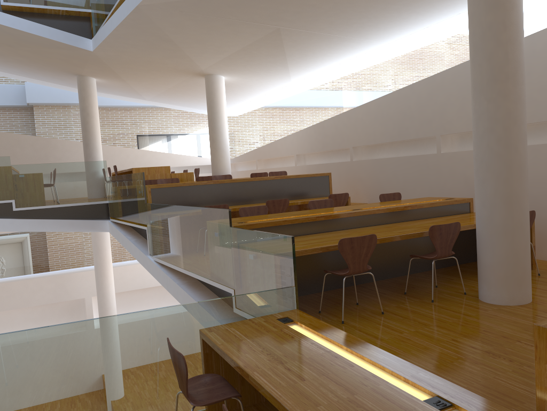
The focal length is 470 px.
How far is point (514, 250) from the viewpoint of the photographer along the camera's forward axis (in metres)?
3.98

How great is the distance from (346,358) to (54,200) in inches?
298

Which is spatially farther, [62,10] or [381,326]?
[62,10]

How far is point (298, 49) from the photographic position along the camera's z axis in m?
8.08

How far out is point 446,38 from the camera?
6.83 meters

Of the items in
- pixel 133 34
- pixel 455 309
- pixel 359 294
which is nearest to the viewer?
pixel 455 309

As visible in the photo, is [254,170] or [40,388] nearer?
[40,388]

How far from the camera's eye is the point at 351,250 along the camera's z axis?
3.87 metres

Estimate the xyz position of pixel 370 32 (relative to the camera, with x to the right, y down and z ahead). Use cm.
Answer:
(148, -263, 721)

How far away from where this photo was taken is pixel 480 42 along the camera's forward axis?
13.0 feet

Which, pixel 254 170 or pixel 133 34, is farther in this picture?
pixel 254 170

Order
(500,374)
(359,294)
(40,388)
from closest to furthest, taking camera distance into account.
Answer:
(500,374), (40,388), (359,294)

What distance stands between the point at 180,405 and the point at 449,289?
9.17 feet

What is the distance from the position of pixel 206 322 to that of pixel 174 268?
2.79m

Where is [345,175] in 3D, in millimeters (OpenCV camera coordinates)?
(1404, -575, 9188)

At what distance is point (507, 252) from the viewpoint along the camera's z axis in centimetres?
400

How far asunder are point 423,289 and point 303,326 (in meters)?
2.01

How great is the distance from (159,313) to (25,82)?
462 inches

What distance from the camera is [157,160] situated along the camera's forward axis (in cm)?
1392

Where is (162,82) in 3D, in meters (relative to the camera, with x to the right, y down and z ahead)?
(-2.62, -2.92, 11.22)

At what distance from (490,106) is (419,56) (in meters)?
3.73

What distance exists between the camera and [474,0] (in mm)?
3987

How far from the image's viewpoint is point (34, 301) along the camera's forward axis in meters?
12.6
